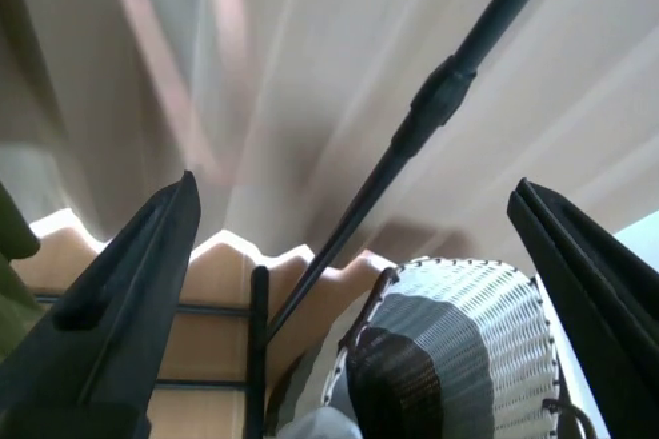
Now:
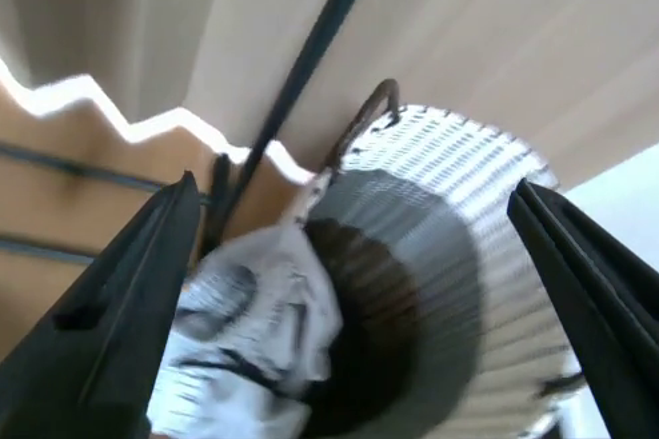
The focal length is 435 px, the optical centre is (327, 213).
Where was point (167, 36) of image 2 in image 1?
[206, 186]
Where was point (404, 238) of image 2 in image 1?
[421, 331]
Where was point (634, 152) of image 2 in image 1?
[622, 230]
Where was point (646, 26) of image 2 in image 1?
[606, 150]
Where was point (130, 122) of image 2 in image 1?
hidden
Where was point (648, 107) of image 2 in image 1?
[626, 200]
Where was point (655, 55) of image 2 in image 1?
[620, 167]
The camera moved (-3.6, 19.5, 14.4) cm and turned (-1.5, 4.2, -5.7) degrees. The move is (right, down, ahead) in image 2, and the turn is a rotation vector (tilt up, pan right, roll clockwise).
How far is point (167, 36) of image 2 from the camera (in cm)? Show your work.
Match in image 1: (206, 186)
Lens distortion: small
Without the rotation = (206, 186) rotated by (1.5, -4.2, 5.7) degrees = (175, 160)
Shift in y = 160 − 36 = 124 px
Pixels from centre = 160 − 213 = -53 px
Depth = (focal length × move down − pixels from centre × move ahead) / shift = (435 × 19.5 − (-53) × 14.4) / 124 = (8482.5 − (-763.2)) / 124 = 9245.7 / 124 = 74.6 cm
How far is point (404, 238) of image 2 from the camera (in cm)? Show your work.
Match in image 1: (421, 331)
Lens distortion: small
Without the rotation = (421, 331) rotated by (1.5, -4.2, 5.7) degrees = (376, 325)
Shift in y = 325 − 238 = 87 px
Pixels from centre = 325 − 213 = 112 px
Depth = (focal length × move down − pixels from centre × move ahead) / shift = (435 × 19.5 − 112 × 14.4) / 87 = (8482.5 − 1612.8) / 87 = 6869.7 / 87 = 79.0 cm
